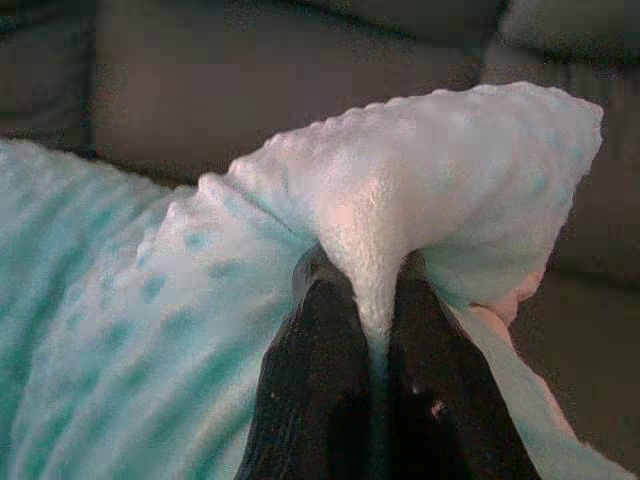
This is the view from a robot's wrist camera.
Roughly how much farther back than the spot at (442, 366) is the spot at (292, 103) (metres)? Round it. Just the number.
0.44

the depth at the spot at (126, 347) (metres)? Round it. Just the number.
0.10

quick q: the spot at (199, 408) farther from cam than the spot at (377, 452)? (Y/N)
Y

